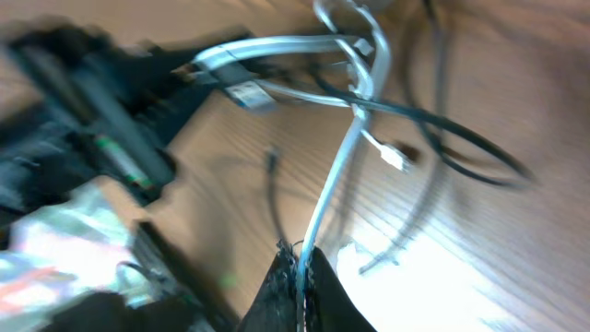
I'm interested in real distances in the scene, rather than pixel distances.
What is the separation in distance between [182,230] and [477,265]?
1.319 ft

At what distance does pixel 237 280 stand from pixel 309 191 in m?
0.164

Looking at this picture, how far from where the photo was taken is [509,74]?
0.209m

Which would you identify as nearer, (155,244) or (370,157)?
(370,157)

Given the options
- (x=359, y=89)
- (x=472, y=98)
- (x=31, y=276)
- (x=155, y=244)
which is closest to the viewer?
(x=472, y=98)

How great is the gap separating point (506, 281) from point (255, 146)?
0.275 metres

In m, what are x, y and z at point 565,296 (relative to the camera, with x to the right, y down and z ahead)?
(0.171, 0.083, 0.186)

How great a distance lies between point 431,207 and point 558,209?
7.6 cm

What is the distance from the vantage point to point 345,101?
11.52 inches

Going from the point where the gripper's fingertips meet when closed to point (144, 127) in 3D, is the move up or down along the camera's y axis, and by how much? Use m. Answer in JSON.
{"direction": "up", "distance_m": 0.056}

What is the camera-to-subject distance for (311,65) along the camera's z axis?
32.0cm

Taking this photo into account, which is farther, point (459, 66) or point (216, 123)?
point (216, 123)

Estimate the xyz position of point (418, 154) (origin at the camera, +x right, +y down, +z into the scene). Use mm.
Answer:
(104, -8, 247)

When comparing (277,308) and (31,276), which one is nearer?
(277,308)

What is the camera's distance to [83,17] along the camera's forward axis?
65.2 cm

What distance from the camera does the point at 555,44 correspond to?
0.194 meters

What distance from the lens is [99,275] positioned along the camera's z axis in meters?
0.920

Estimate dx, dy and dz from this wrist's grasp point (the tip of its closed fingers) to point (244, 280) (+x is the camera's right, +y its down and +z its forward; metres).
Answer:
(-0.059, 0.111, 0.279)

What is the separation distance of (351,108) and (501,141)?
0.126m

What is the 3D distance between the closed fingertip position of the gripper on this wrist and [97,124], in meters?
0.137

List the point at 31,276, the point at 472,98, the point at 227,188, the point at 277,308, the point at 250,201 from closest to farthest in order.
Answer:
the point at 277,308
the point at 472,98
the point at 250,201
the point at 227,188
the point at 31,276

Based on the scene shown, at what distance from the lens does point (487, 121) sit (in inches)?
8.53

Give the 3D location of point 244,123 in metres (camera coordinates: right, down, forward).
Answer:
(-0.061, -0.054, 0.386)

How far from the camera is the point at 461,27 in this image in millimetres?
230

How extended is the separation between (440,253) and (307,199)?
13.4 cm

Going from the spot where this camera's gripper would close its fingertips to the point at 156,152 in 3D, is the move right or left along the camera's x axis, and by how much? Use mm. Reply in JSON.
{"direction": "left", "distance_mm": 79}

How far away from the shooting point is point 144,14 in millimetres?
597
